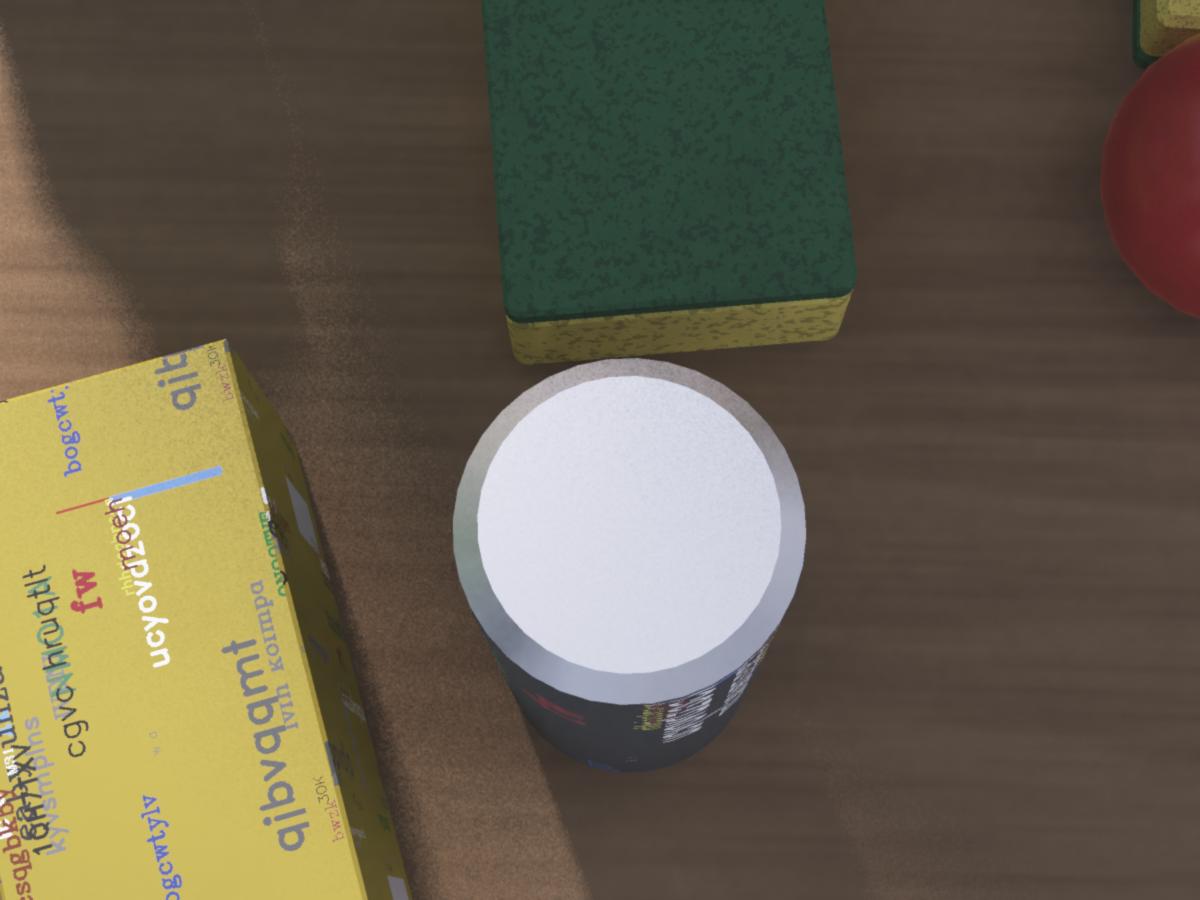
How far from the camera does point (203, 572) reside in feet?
1.128

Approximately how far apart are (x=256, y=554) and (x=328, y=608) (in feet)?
0.184

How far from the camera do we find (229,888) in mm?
330

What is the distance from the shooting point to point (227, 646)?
0.340 meters

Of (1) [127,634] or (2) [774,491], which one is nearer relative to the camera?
(2) [774,491]

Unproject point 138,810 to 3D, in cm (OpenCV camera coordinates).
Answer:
(-8.0, 6.3, 33.4)

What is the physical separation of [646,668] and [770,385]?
159 millimetres

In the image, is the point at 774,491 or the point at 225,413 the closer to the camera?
the point at 774,491

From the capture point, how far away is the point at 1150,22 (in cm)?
42.9

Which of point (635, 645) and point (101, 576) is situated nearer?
point (635, 645)

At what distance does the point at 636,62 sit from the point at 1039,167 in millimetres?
100

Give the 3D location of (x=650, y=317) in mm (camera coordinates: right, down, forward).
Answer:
(11, -28, 402)

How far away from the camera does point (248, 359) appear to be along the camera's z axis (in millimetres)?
431

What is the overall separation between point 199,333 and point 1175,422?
0.219 metres

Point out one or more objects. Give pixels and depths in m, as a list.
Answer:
- can [629,556]: 0.283 m

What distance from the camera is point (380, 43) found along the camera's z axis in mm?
449

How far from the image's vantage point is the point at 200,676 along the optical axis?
1.113 feet

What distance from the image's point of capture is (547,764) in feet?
1.340
